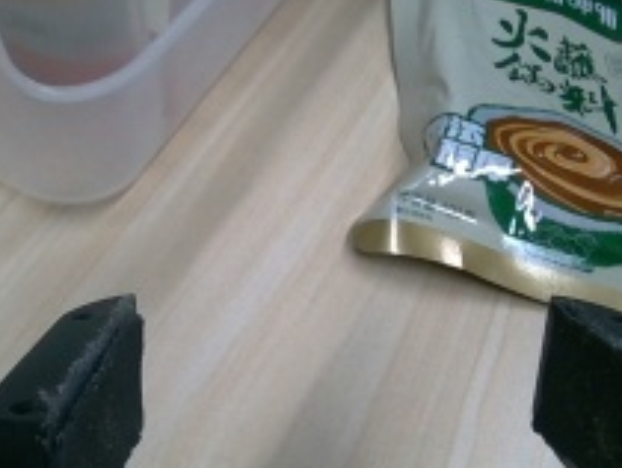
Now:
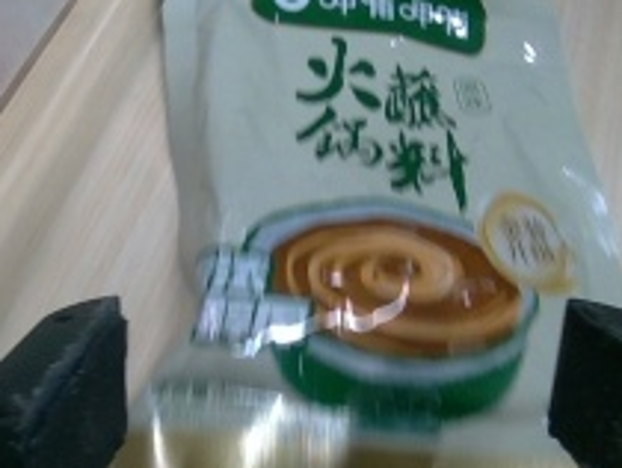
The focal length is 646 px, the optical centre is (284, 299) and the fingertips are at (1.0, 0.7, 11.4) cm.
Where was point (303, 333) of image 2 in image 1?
[506, 176]
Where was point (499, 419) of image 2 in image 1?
out of view
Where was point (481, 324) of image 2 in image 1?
out of view
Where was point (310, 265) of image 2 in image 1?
[511, 138]
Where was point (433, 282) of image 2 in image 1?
[596, 170]
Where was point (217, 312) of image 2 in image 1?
[452, 148]
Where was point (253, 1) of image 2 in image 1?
out of view
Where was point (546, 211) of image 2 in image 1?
out of view
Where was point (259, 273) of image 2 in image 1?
[479, 133]
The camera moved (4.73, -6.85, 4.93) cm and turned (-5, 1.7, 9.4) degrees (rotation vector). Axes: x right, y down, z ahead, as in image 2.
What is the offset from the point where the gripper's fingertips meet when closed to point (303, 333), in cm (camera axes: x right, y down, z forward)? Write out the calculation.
Same point in image 1: (506, 176)
Lens distortion: small
Corrected for the turn = (506, 176) rotated by (5, -1.7, -9.4) degrees = (462, 84)
Disparity in y = 84 - 333 = -249 px
Pixels from centre = 84 - 299 = -215 px
Depth = (focal length * move down - pixels from centre * move ahead) / disparity = (646 * (-6.85) - (-215) * 4.93) / (-249) = (-4425.1 - (-1059.95)) / (-249) = -3365.15 / (-249) = 13.5 cm
Right of the camera = (x - centre x) * depth / focal length = (303 - 284) * 13.5 / 646 = 0.4 cm
Down from the camera = (y - centre y) * depth / focal length = (333 - 299) * 13.5 / 646 = 0.7 cm
Offset = (right, down, depth) - fingertips = (0.4, 0.7, 13.5) - (1.0, 0.7, 11.4) = (-0.6, 0.0, 2.1) cm
Is that point where the fingertips would close? no
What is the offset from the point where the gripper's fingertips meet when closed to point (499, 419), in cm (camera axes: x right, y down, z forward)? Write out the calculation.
Same point in image 1: out of view, so can't triangulate
Estimated depth ≈ 14.2 cm
Right of the camera = (x - centre x) * depth / focal length = (499 - 284) * 14.2 / 646 = 4.7 cm
Down from the camera = (y - centre y) * depth / focal length = (419 - 299) * 14.2 / 646 = 2.6 cm
Offset = (right, down, depth) - fingertips = (4.7, 2.6, 14.2) - (1.0, 0.7, 11.4) = (3.7, 1.9, 2.8) cm
Is that point where the fingertips would close? no
